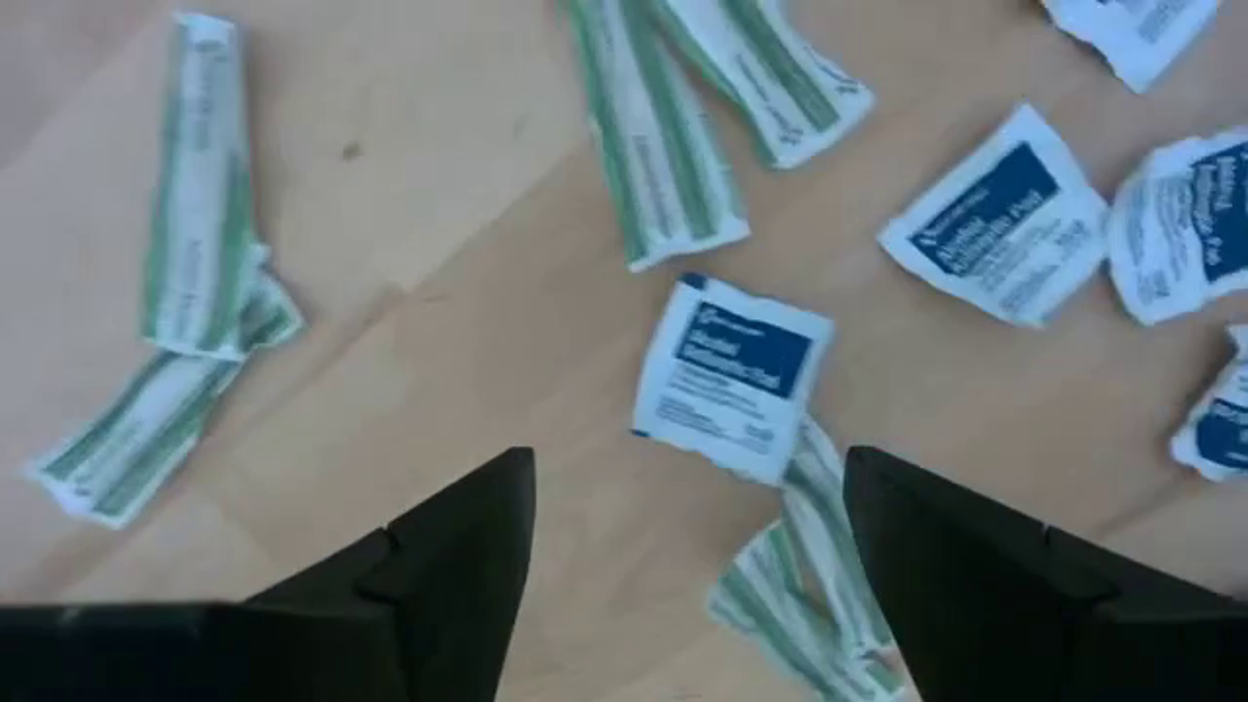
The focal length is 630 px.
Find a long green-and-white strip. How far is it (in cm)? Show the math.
Pixel: (665, 164)
Endpoints: (597, 137), (701, 109)
Span in pixels = sqrt((701 - 597)**2 + (137 - 109)**2) = 108 px
True span ~ 2.7 cm
Distance = focal length * true span / span in pixels = 630 * 2.7 / 108 = 15.8 cm
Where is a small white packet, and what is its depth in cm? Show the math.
Pixel: (999, 236)
Endpoints: (946, 291), (1081, 170)
Span in pixels = sqrt((1081 - 946)**2 + (291 - 170)**2) = 181 px
True span ~ 4.6 cm
Distance = focal length * true span / span in pixels = 630 * 4.6 / 181 = 16.0 cm
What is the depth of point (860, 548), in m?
0.101
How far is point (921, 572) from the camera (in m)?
0.082
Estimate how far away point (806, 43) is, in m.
0.157
